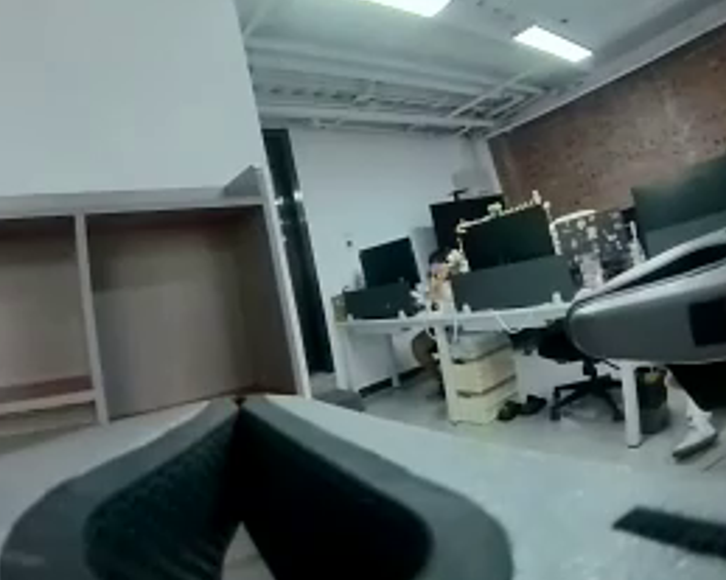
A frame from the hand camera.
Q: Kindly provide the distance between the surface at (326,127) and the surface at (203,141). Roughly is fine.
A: 3.9 metres
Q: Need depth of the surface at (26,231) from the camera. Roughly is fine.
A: 0.4 metres from the camera.
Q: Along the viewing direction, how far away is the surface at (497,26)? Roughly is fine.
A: Close to 3.1 metres.
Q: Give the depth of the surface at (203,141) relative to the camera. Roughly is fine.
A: I'd say 0.6 metres.
